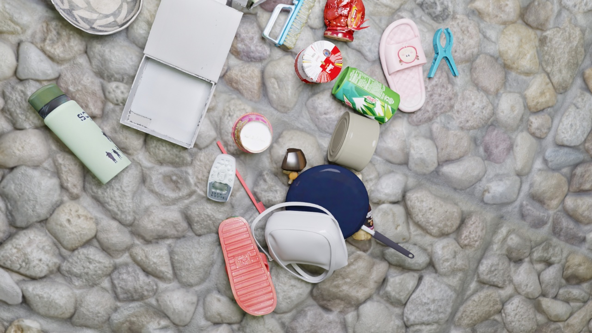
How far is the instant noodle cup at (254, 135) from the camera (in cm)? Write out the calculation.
Endpoints: (231, 132), (272, 132)
True size ~ 9.3 cm
Apparent size = 272 - 231 = 41 px
Focal length ~ 420 px
Distance from the camera = focal length * true size / apparent size = 420 * 9.3 / 41 = 95.3 cm
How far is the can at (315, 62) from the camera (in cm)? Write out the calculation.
Endpoints: (294, 62), (342, 62)
True size ~ 10.8 cm
Apparent size = 342 - 294 = 48 px
Distance from the camera = focal length * true size / apparent size = 420 * 10.8 / 48 = 94.5 cm
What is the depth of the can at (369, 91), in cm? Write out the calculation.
Endpoints: (337, 78), (394, 112)
True size ~ 15.8 cm
Apparent size = sqrt((394 - 337)**2 + (112 - 78)**2) = 66 px
Distance from the camera = focal length * true size / apparent size = 420 * 15.8 / 66 = 100.5 cm
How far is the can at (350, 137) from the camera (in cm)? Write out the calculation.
Endpoints: (362, 116), (345, 166)
True size ~ 12.5 cm
Apparent size = sqrt((362 - 345)**2 + (166 - 116)**2) = 53 px
Distance from the camera = focal length * true size / apparent size = 420 * 12.5 / 53 = 99.1 cm
